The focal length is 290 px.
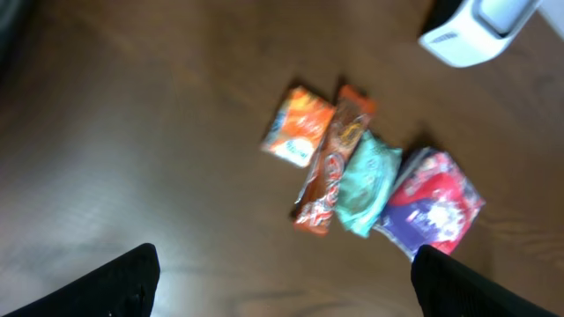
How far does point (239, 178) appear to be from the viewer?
1.058 feet

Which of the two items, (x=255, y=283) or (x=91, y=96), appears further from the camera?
(x=255, y=283)

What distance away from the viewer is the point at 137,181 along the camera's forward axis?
28.7 cm

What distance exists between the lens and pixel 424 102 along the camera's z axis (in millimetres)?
393

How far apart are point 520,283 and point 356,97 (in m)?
0.530

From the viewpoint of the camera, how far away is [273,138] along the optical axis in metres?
0.303

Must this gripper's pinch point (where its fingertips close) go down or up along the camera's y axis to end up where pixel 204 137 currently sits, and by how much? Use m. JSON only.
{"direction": "up", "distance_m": 0.057}

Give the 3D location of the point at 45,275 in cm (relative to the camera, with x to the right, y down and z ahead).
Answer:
(-23.0, 11.1, 27.2)

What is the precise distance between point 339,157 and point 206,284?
0.701 feet

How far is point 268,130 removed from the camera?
32.3 cm

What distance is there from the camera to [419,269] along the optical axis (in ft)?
0.298

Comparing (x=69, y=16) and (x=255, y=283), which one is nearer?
(x=69, y=16)

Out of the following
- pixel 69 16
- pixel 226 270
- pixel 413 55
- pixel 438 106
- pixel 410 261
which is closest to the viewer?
pixel 69 16

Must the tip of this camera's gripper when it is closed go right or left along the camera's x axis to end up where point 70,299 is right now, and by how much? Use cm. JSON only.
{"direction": "left", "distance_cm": 4.5}

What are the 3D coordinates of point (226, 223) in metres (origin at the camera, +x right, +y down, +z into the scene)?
(-0.065, 0.073, 0.326)

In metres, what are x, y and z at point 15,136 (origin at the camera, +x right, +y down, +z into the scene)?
(-0.234, -0.021, 0.247)

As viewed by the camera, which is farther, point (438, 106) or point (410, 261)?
point (410, 261)

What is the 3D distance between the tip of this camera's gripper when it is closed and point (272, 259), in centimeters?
27.5

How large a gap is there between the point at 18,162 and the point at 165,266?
0.167 meters

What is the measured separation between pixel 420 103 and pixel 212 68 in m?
0.279

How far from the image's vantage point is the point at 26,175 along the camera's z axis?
254 mm

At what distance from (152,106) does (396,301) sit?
43.9cm

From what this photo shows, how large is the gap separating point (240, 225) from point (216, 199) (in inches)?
1.70

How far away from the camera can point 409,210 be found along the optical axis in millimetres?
343

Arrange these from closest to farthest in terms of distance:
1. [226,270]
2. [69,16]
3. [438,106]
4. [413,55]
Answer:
[69,16] → [226,270] → [413,55] → [438,106]

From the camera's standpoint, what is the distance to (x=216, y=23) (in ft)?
0.940

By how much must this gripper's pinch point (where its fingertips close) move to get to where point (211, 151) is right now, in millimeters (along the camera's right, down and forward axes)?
(-77, -42, 211)
